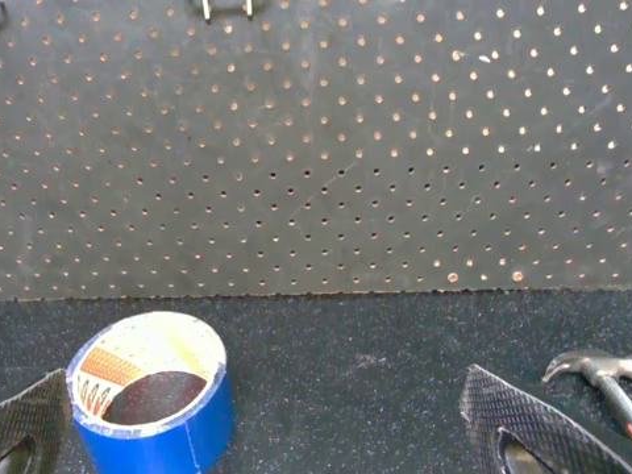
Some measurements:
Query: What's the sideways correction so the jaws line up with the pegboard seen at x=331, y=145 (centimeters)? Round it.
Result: I need to move sideways to line up with the pegboard seen at x=331, y=145, and the move is 4 cm right.
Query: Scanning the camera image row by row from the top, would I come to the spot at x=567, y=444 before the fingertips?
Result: No.
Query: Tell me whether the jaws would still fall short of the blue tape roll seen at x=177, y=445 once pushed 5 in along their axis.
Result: no
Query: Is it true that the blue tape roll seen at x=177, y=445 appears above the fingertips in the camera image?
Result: No.
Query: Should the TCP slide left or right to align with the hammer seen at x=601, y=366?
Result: Relative to the gripper, the hammer seen at x=601, y=366 is on the right.
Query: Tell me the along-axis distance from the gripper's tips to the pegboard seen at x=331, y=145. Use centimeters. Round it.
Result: Looking down the gripper's axis, the fingertips are behind the pegboard seen at x=331, y=145 by 24 cm.
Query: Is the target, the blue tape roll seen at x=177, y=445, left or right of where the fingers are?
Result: To reach the blue tape roll seen at x=177, y=445, the hand has to go left.
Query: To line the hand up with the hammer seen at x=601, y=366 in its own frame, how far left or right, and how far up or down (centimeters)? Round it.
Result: To line the gripper up with the hammer seen at x=601, y=366 in its own frame, it should move 20 cm right and 12 cm down.
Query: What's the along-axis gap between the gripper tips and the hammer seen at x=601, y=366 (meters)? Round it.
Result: The axial distance from the jaws to the hammer seen at x=601, y=366 is 0.13 m.
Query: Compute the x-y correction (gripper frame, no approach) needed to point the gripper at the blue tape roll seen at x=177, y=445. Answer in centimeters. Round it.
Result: In the gripper frame, pointing the fingers straight at the blue tape roll seen at x=177, y=445 calls for a shift of 5 cm left and 12 cm down.
